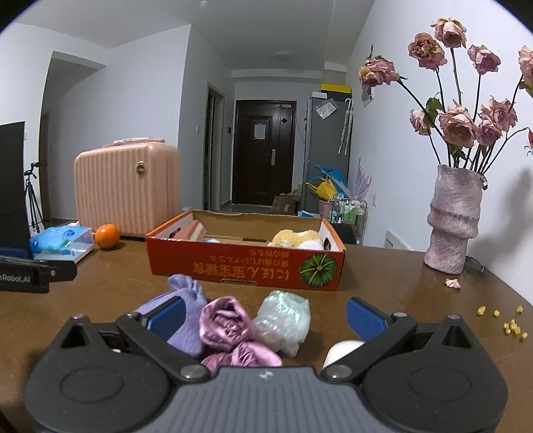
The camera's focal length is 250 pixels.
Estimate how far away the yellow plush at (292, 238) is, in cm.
49.0
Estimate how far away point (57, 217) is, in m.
3.06
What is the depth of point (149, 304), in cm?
25.0
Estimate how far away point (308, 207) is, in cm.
303.8
